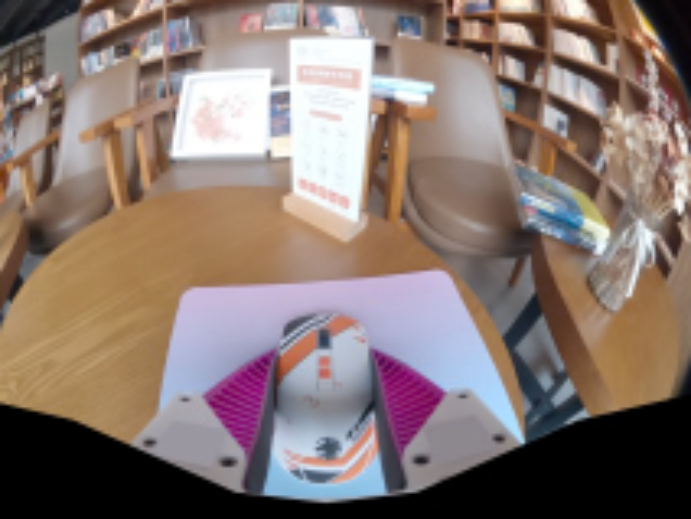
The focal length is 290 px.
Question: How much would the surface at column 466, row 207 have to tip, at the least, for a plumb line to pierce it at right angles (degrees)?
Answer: 0

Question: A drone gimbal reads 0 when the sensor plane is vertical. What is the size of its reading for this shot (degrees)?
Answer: 41

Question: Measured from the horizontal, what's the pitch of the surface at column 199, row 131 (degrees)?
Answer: 55

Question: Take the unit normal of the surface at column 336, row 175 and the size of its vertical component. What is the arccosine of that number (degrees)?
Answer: 90

